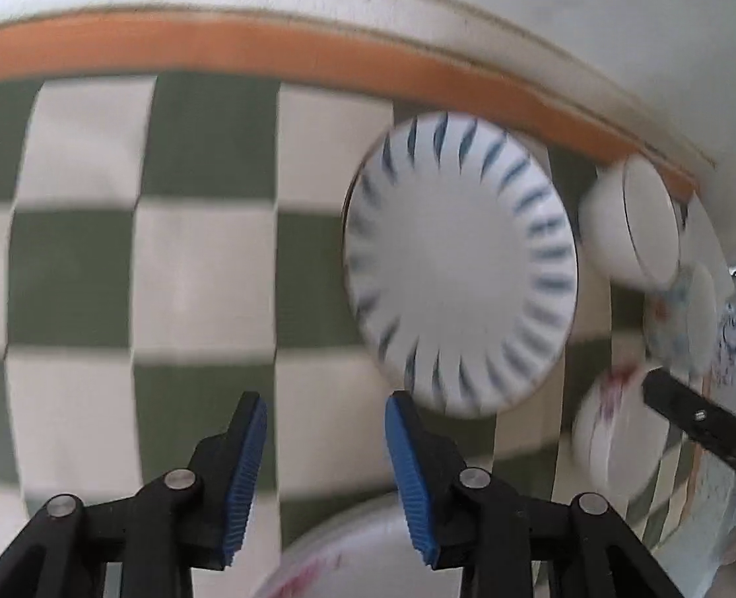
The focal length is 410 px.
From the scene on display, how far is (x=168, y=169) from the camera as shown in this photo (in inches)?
7.45

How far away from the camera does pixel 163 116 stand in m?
0.188

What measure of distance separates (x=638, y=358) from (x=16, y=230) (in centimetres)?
51.6

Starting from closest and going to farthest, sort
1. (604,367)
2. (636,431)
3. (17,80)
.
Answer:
(17,80) < (636,431) < (604,367)

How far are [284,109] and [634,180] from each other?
11.54 inches

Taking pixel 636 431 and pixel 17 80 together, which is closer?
pixel 17 80

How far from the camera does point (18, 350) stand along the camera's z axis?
150 mm

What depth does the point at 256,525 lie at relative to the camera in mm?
196

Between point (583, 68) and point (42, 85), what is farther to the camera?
point (583, 68)

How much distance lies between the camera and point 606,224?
276 millimetres

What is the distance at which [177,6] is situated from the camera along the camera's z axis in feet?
0.622

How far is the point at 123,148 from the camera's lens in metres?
0.179

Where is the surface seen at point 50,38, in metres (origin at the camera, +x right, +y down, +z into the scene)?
(-0.195, -0.168, 0.156)

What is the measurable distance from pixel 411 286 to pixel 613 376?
18.3cm

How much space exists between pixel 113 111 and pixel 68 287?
0.102 meters

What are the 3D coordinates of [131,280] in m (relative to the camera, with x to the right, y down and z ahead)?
(-0.118, -0.009, 0.179)

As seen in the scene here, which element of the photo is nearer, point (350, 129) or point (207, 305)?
point (207, 305)

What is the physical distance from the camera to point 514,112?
29.2 cm

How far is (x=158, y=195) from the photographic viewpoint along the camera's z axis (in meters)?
0.187

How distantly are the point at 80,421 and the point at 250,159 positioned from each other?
170 millimetres

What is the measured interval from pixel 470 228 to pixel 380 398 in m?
0.125

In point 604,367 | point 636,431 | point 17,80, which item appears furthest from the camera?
point 604,367

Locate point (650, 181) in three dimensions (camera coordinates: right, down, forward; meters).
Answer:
(0.261, -0.104, 0.293)
